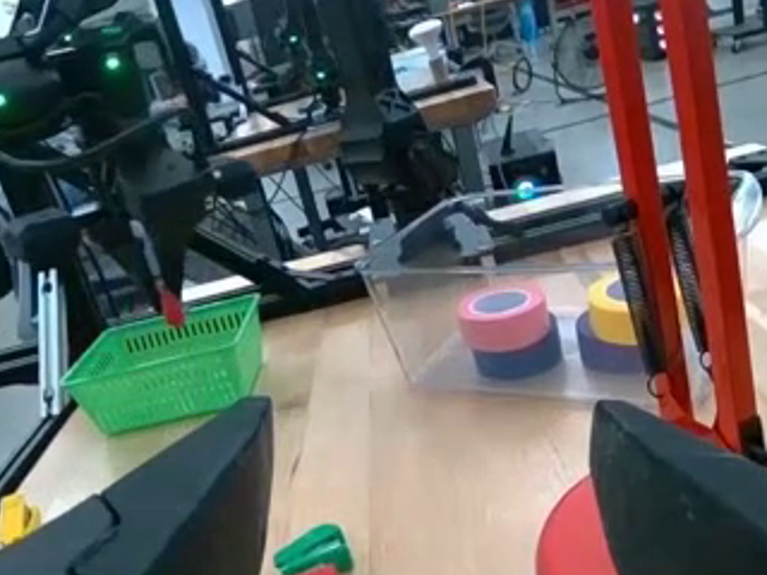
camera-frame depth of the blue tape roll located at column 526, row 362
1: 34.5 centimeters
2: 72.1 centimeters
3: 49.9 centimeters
3
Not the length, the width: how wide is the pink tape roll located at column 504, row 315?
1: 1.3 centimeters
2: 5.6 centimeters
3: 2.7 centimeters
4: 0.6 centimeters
2
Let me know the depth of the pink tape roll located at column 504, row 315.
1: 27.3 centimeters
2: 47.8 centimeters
2
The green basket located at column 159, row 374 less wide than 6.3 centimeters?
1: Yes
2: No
2
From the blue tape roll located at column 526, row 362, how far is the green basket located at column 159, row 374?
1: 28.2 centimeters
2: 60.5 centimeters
1
